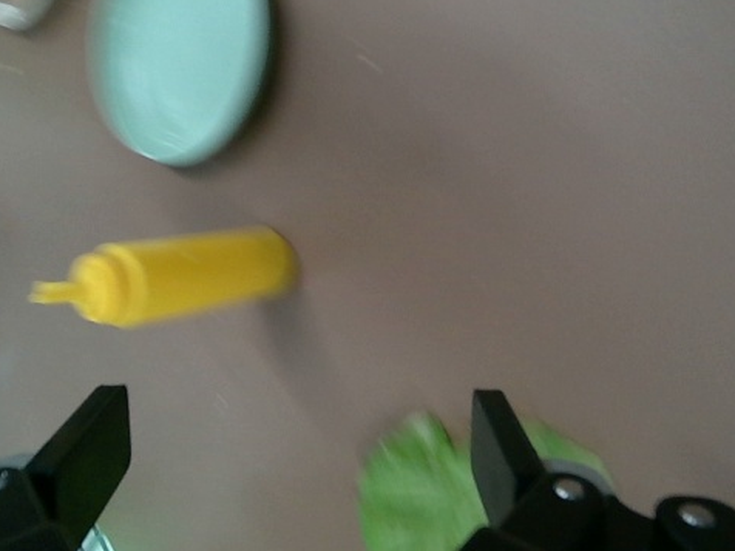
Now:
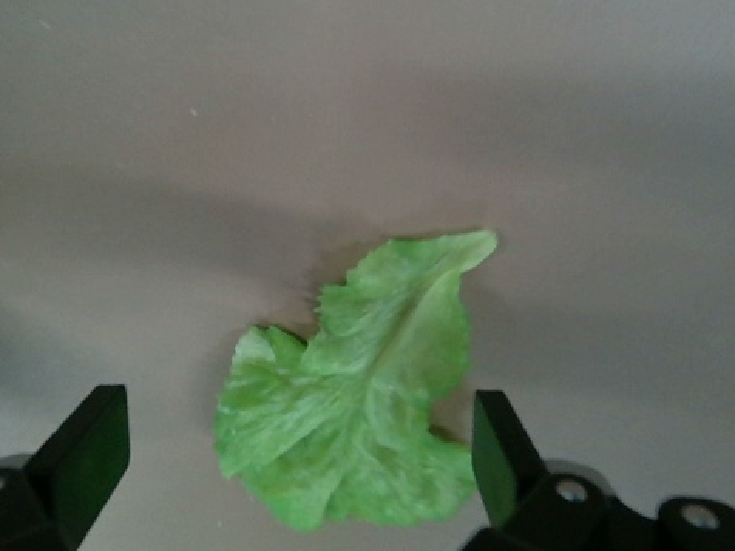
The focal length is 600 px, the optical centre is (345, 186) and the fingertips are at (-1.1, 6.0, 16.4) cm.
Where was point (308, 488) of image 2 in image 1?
[392, 529]
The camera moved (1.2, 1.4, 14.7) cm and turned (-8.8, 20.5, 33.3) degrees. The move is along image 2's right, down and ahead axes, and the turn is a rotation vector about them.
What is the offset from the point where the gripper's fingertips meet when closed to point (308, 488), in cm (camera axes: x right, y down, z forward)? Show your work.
In image 1: (392, 529)
Lens distortion: small
Without the rotation = (392, 529) rotated by (8.8, -20.5, -33.3) degrees = (334, 400)
Parallax in y = 400 - 488 = -88 px
Pixels from centre = 400 - 186 = 214 px
Depth = (focal length * move down - pixels from centre * move ahead) / parallax = (600 * 1.4 - 214 * 14.7) / (-88) = (840 - 3145.8) / (-88) = -2305.8 / (-88) = 26.2 cm
Right of the camera = (x - centre x) * depth / focal length = (308 - 345) * 26.2 / 600 = -1.6 cm
Down from the camera = (y - centre y) * depth / focal length = (488 - 186) * 26.2 / 600 = 13.2 cm
From the fingertips = (right, down, depth) - fingertips = (-1.6, 13.2, 26.2) - (-1.1, 6.0, 16.4) = (-0.5, 7.2, 9.8) cm
Between the fingers? no
